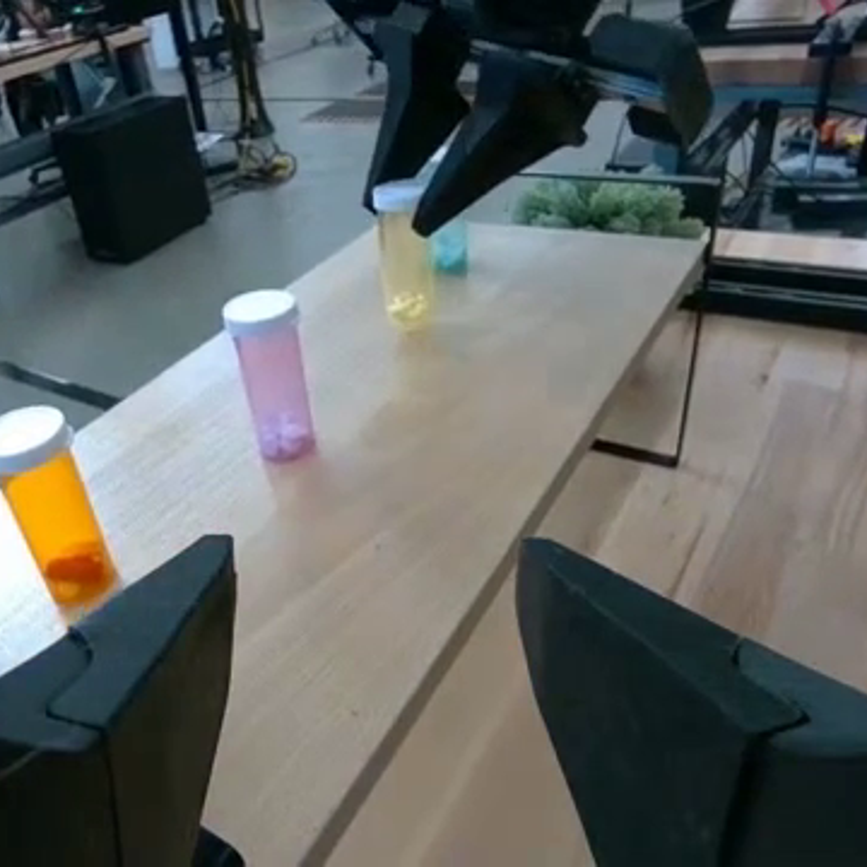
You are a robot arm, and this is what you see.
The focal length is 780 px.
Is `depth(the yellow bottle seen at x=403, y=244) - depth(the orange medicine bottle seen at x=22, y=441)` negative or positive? Positive
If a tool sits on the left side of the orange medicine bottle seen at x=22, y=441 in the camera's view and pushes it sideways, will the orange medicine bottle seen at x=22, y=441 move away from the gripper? No
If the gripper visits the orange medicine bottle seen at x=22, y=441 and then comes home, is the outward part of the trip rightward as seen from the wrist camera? No
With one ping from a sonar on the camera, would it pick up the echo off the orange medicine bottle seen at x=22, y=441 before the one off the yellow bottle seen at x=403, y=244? Yes
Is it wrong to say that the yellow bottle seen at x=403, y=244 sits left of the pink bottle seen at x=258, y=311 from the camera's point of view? Yes
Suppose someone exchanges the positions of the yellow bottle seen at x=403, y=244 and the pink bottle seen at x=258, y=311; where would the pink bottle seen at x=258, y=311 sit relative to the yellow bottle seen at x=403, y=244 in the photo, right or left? Right
